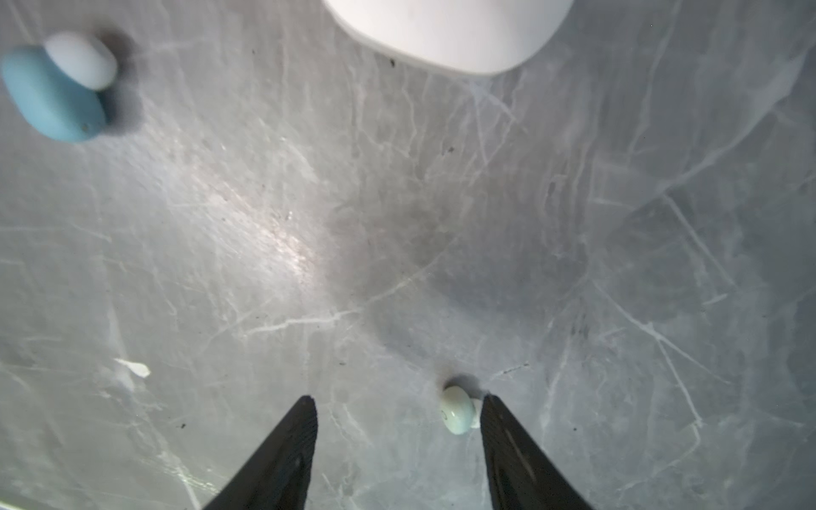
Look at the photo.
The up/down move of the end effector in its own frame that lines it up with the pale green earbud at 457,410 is 4 centimeters down.
